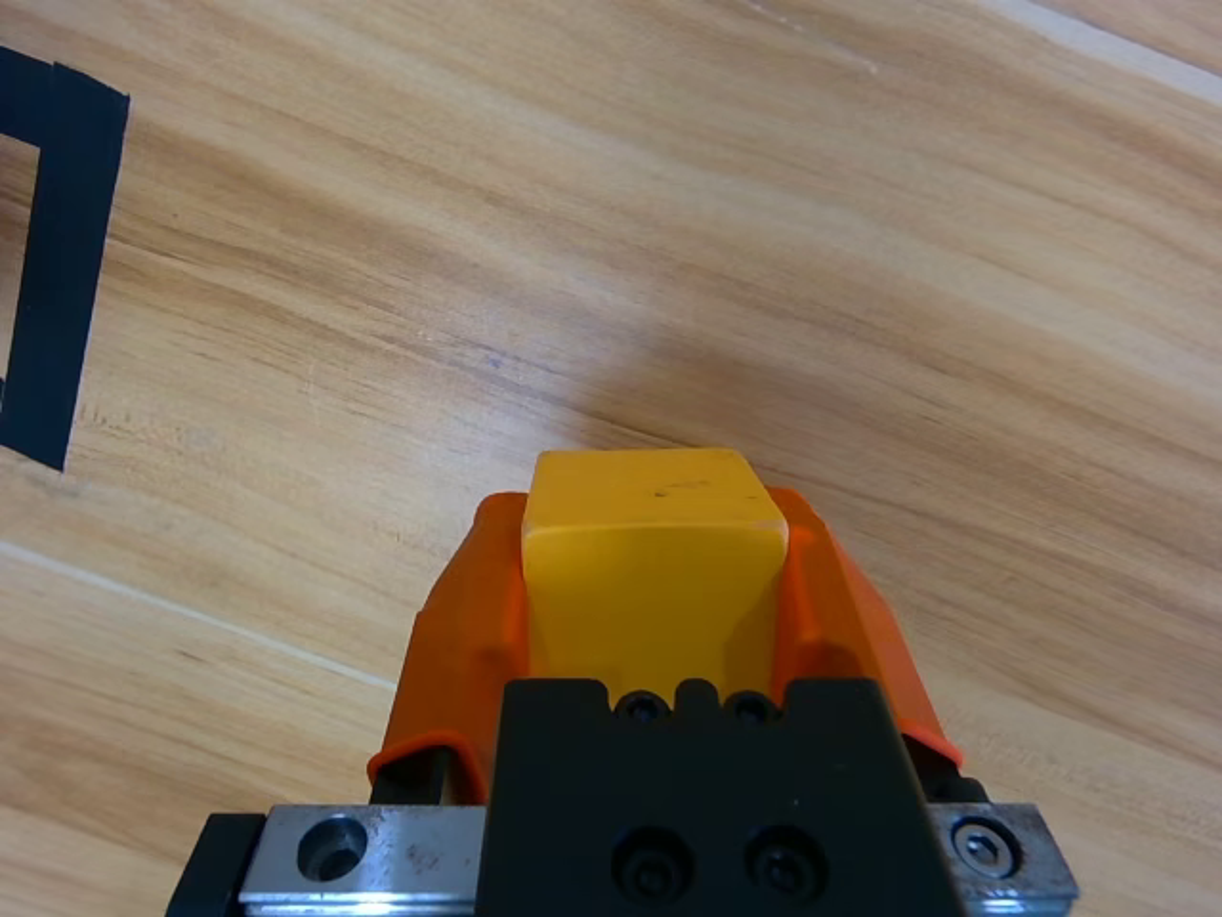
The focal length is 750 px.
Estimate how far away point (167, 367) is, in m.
0.20
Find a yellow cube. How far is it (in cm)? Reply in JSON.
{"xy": [653, 554], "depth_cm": 11.5}
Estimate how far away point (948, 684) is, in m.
0.21
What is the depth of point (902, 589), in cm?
20.2
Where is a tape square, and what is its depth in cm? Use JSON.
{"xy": [56, 247], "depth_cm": 19.2}
